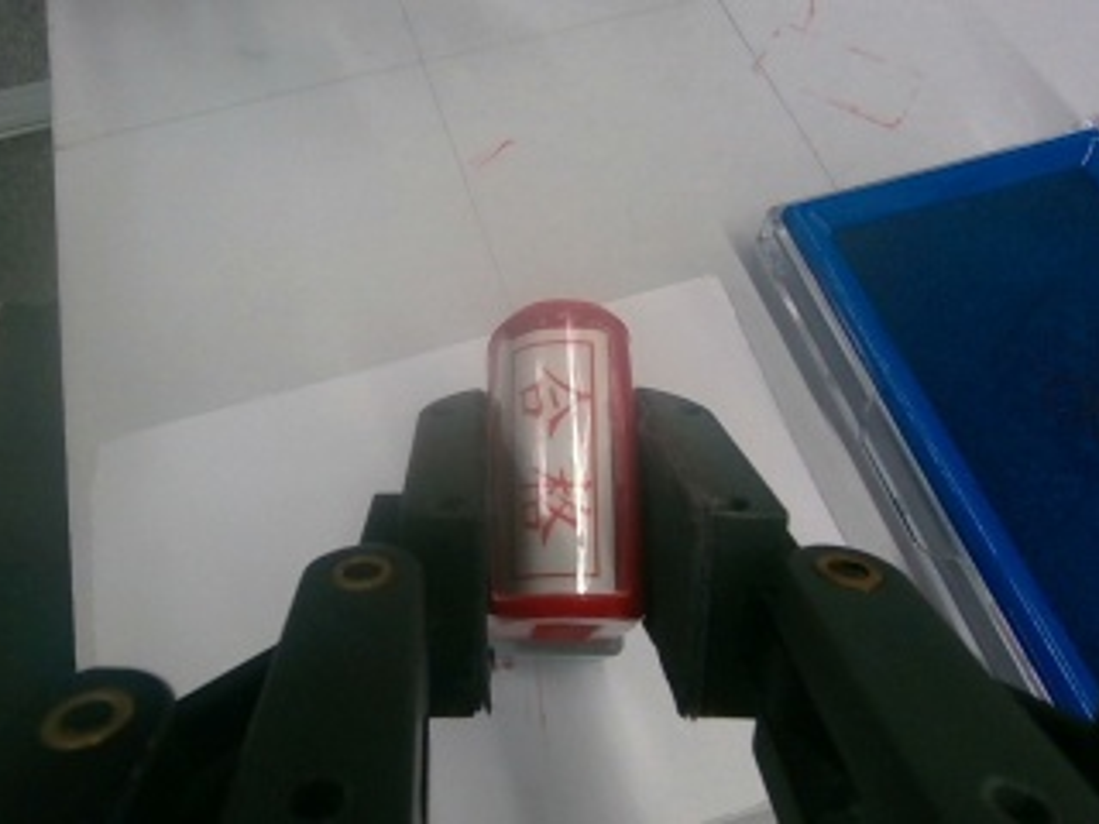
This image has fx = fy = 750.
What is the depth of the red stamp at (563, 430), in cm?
9.7
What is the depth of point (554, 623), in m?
0.090
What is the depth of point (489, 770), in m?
0.130
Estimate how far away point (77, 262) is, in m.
0.191
